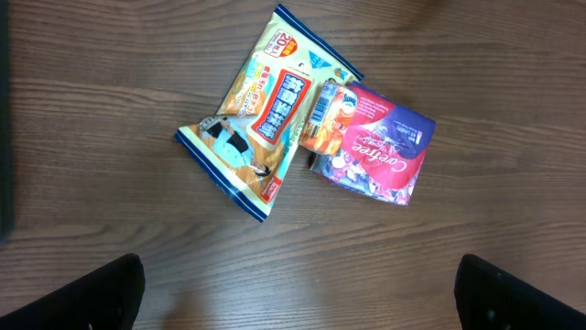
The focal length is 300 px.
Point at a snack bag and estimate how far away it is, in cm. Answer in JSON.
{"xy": [241, 143], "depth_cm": 33.4}
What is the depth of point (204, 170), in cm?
36.9
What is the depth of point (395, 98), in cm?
42.3
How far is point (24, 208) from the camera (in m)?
0.328
